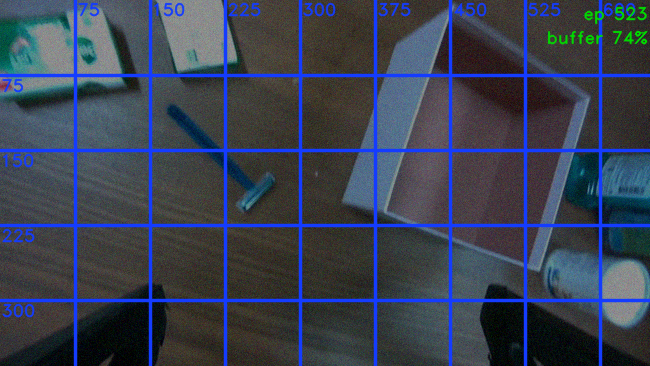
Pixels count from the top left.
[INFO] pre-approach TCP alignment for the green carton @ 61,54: 7.9 inches to the left, 2.0 inches up
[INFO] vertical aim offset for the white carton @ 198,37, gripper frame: 2.4 inches up
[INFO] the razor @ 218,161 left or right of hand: left
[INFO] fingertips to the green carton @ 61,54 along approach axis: 7.7 inches
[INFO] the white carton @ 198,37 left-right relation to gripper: left
